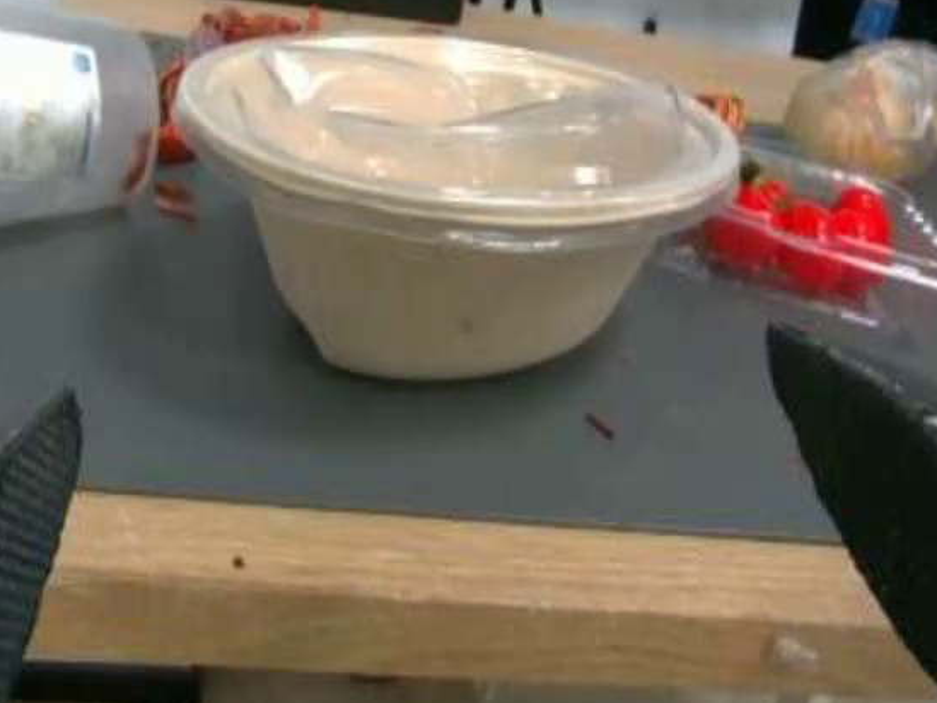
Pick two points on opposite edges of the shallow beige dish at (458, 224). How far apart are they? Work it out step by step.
Real span ≈ 12.8 cm
Endpoints: (458, 40), (458, 377)
Span in pixels = 377 − 40 = 337 px
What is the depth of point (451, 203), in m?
0.22
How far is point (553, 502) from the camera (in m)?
0.25
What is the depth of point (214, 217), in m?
0.37
